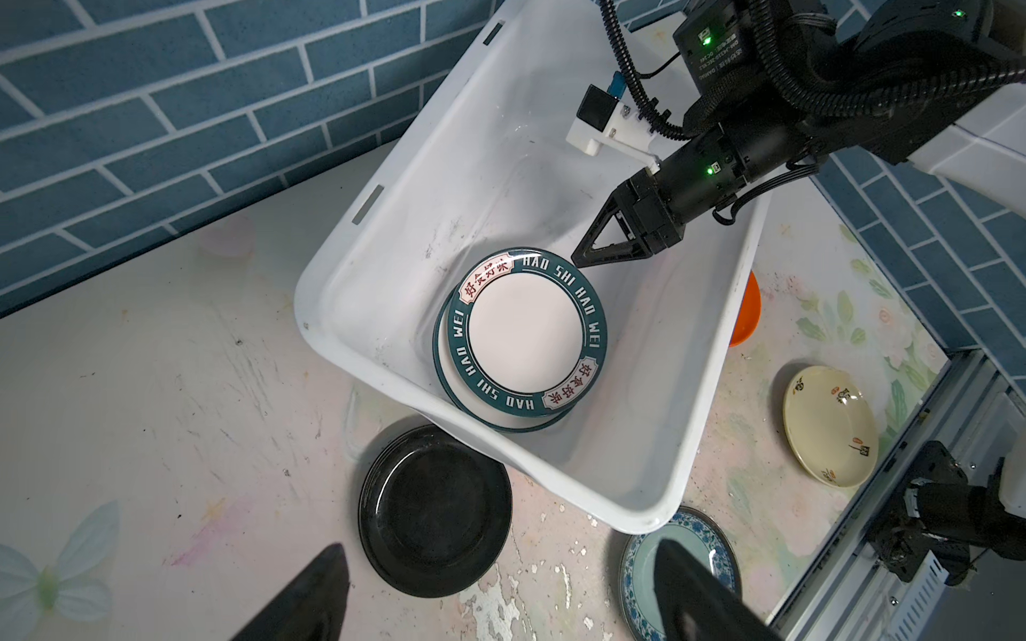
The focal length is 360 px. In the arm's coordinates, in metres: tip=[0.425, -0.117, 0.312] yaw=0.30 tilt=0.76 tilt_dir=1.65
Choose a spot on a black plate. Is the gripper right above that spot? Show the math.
Black plate: at (436, 497)
Going straight down, the gripper lands at: (437, 484)
Offset right in the image ≈ 0.000 m
Offset up in the image ≈ -0.011 m
Image right, in the arm's axes = (cos(yaw), sin(yaw)) = (cos(0.30), sin(0.30)) = (0.955, 0.296)
Image up, in the arm's axes = (-sin(yaw), cos(yaw)) = (-0.296, 0.955)
Move = offset right × image right + offset up × image up = 0.000 × (0.955, 0.296) + (-0.011) × (-0.296, 0.955) = (0.003, -0.011) m
New position = tip + move = (0.425, -0.117) + (0.003, -0.011) = (0.428, -0.128) m
Length of the move = √(0.003² + (-0.011)²) = 0.011 m
Lined up (within 0.02 m)? 0.011 < 0.02, so yes
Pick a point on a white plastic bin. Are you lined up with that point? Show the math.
White plastic bin: at (482, 183)
Going straight down, the gripper lands at: (437, 484)
Offset right in the image ≈ 0.041 m
Offset up in the image ≈ 0.331 m
Image right, in the arm's axes = (cos(yaw), sin(yaw)) = (cos(0.30), sin(0.30)) = (0.955, 0.296)
Image up, in the arm's axes = (-sin(yaw), cos(yaw)) = (-0.296, 0.955)
Move = offset right × image right + offset up × image up = 0.041 × (0.955, 0.296) + 0.331 × (-0.296, 0.955) = (-0.059, 0.328) m
New position = tip + move = (0.425, -0.117) + (-0.059, 0.328) = (0.366, 0.211) m
Length of the move = √((-0.059)² + 0.328²) = 0.333 m
Lined up (within 0.02 m)? 0.333 ≥ 0.02, so no
